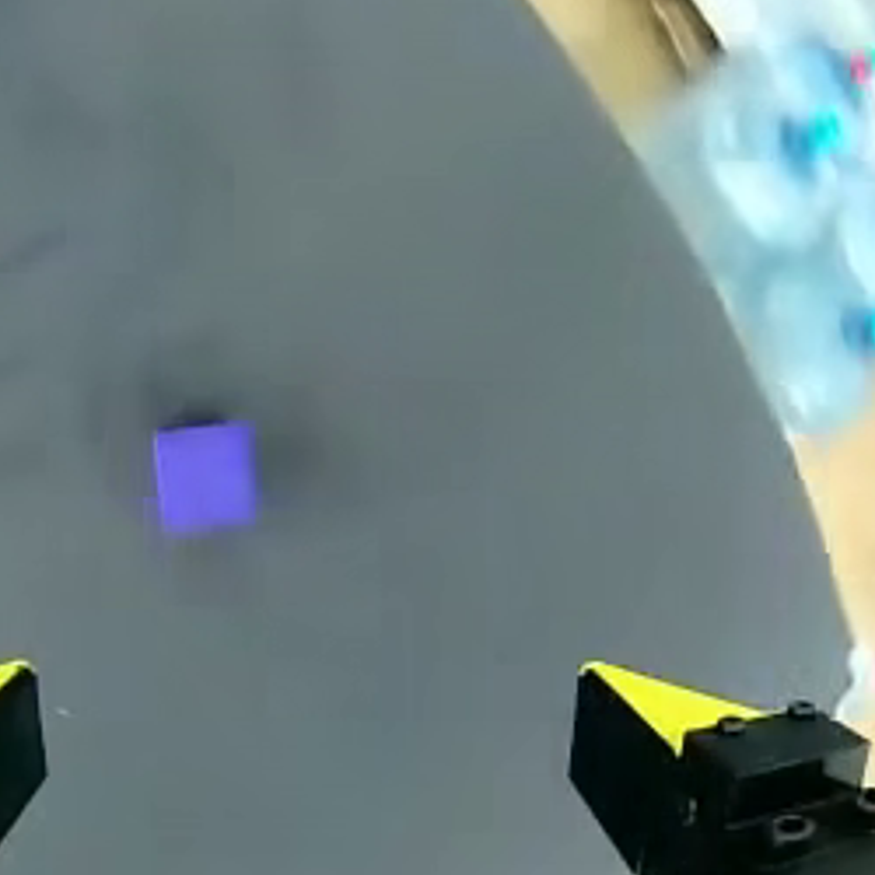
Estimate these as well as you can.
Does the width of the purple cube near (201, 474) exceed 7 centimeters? no
